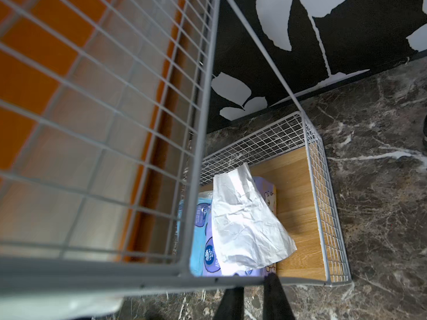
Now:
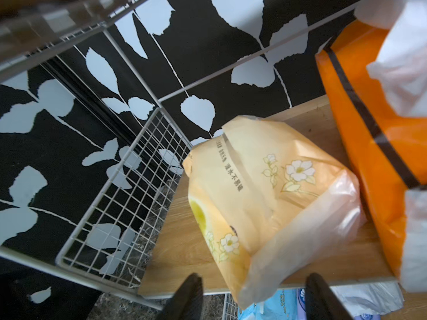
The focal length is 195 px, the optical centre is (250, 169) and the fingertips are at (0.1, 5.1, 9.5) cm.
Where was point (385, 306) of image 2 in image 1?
[266, 259]
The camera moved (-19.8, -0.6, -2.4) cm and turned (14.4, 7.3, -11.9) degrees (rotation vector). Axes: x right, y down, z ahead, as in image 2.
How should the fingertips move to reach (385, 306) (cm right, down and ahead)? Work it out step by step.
In image 1: (266, 259)
Lens distortion: small
Corrected for the turn = (266, 259) rotated by (-14.4, -7.3, 11.9) degrees = (214, 327)
Disparity in x = 214 - 385 = -171 px
Pixels from centre = 214 - 250 = -36 px
Depth = (focal length * move right - pixels from centre * move ahead) / disparity = (195 * (-19.8) - (-36) * (-2.4)) / (-171) = (-3861 - 86.4) / (-171) = -3947.4 / (-171) = 23.1 cm
Right of the camera: about 16.0 cm
Down from the camera: about 15.2 cm
From the fingertips = (right, down, depth) - fingertips = (16.0, 15.2, 23.1) - (0.1, 5.1, 9.5) = (15.9, 10.1, 13.6) cm
Would closing now pinch that exact spot? no
